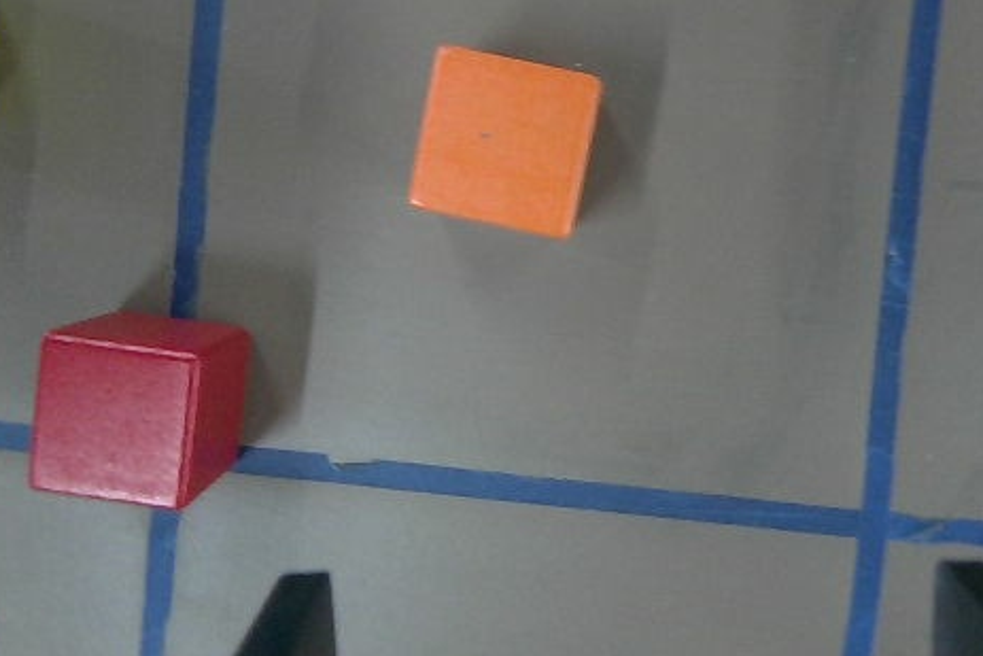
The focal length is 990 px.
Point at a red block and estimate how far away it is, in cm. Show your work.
Location: (141, 393)
Edge pixels: (37, 396), (240, 421)
Apparent span = sqrt((240 - 37)^2 + (421 - 396)^2) = 205 px
True span: about 6.4 cm
Distance = focal length * true span / apparent span = 990 * 6.4 / 205 = 30.9 cm
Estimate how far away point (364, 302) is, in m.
0.34
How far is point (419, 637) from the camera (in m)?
0.35
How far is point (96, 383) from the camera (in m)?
0.30
